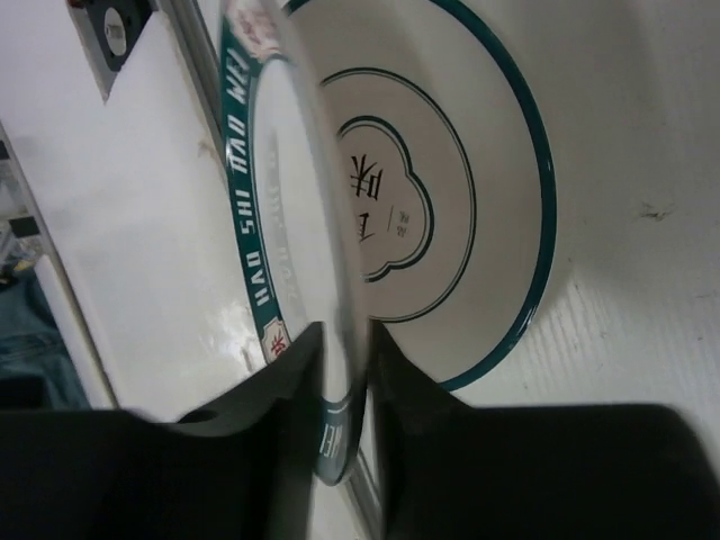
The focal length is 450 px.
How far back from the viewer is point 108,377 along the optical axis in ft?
2.06

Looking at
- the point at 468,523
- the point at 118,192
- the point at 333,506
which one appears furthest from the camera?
the point at 118,192

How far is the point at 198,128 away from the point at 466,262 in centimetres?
19.6

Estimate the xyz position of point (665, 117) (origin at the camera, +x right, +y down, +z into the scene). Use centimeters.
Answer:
(8.8, -4.5, 12.7)

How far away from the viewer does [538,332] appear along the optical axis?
0.570ft

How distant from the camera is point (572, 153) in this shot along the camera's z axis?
14.6 cm

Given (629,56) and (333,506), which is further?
(333,506)

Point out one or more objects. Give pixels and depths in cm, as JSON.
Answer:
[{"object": "dark-rimmed plate", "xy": [473, 169], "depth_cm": 17.1}, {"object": "lettered plate", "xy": [266, 226], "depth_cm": 24.2}]

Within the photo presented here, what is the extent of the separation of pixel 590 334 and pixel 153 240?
34.4 centimetres

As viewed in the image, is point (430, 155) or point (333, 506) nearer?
point (430, 155)

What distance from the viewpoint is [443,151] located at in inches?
6.96

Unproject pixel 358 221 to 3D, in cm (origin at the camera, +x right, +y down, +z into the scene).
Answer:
(-0.2, -2.6, 21.9)

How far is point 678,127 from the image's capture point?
0.412 feet

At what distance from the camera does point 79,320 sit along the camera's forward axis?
63.3 cm

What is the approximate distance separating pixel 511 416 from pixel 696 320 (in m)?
0.14

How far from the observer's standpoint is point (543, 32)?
141mm

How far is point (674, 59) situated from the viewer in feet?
0.40

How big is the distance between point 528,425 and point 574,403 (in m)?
0.16
